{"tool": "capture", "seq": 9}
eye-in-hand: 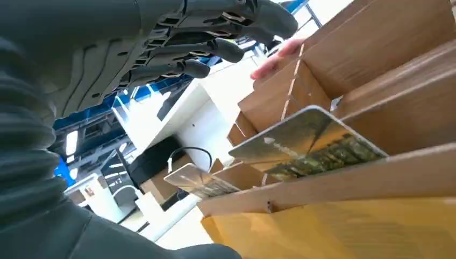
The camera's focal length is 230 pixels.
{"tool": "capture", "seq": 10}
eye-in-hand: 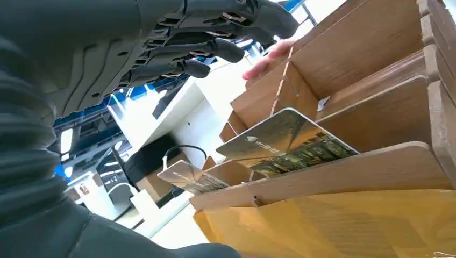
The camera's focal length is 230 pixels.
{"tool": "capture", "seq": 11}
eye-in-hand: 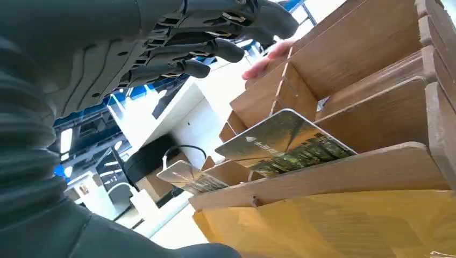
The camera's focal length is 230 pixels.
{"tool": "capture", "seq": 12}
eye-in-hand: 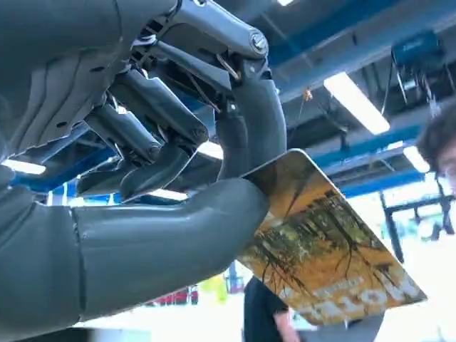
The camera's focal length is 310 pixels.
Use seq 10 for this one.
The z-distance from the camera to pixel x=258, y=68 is 29 centimeters.
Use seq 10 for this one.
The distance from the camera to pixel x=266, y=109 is 28 centimeters.
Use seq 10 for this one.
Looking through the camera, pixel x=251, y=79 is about 30 centimeters away.
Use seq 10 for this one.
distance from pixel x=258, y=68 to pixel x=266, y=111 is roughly 6 centimeters
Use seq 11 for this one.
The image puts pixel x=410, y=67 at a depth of 19 centimeters.
